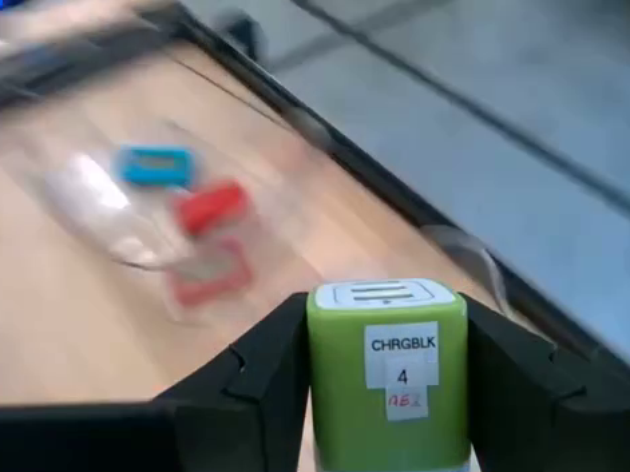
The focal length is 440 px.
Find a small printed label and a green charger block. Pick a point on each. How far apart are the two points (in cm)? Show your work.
Small printed label: at (405, 399), depth ≈ 8.4 cm
Green charger block: at (388, 325), depth ≈ 8.3 cm
Offset across the image ≈ 1.5 cm
Depth offset = 8.4 - 8.3 = 0.1 cm
Straight-line distance = √(offset across the image² + depth offset²) = √(1.5² + 0.1²) = 1.5 cm
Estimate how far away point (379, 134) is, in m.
1.765
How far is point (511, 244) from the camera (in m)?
1.480
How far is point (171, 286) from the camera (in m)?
0.351
